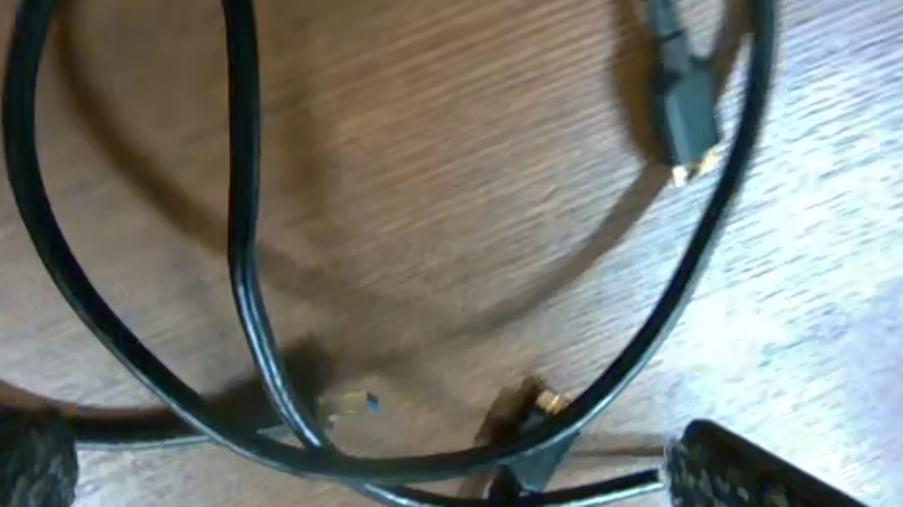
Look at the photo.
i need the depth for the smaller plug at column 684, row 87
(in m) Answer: About 0.152 metres.
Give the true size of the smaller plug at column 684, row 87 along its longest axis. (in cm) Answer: Roughly 3.6 centimetres at its longest.
